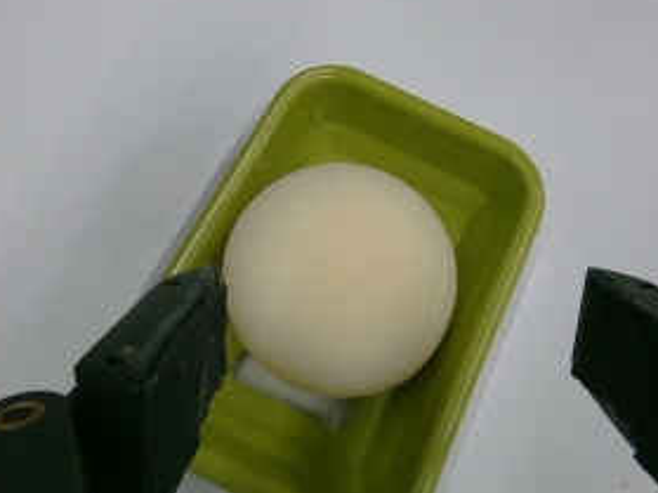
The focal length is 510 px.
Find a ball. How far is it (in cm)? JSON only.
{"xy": [340, 296], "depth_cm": 13.8}
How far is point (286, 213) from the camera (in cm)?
14.3
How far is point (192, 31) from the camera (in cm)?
21.1
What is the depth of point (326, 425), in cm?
16.2
